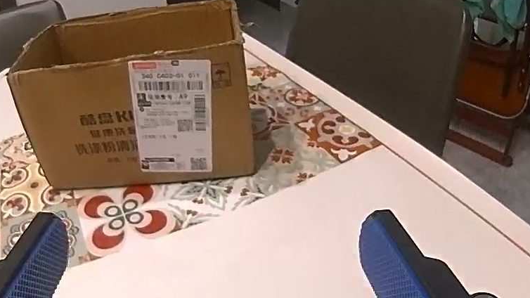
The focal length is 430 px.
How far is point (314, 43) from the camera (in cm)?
72.5
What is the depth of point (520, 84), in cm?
125.6
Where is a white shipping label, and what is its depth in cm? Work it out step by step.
Pixel: (172, 93)
Opposite edges: (135, 116), (211, 115)
Span in pixels = √((211 − 135)² + (116 − 115)²) = 76 px
Physical span ≈ 7.2 cm
Distance from the camera = focal length × physical span / span in pixels = 430 × 7.2 / 76 = 40.7 cm
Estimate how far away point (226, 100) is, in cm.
39.9
